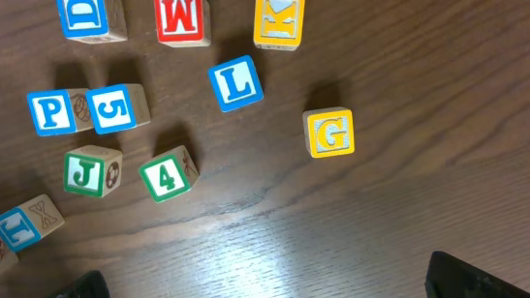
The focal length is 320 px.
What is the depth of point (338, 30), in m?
0.225
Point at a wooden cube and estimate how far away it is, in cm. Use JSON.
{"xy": [92, 165], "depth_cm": 22.7}
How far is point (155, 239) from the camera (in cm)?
27.5
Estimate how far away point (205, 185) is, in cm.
26.0
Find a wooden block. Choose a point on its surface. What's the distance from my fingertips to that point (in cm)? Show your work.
Where the fingertips would meet: pixel (256, 287), depth ~ 9.5 cm
Wooden block: pixel (28, 223), depth ~ 24.0 cm
Ahead = object depth - fingertip depth = 24.0 - 9.5 = 14.5 cm
Right of the fingertips ~ -17.6 cm
Down from the fingertips ~ 0.4 cm
Total distance = sqrt(ahead**2 + right**2 + down**2) = sqrt(14.5**2 + (-17.6)**2 + 0.4**2) = 22.8 cm
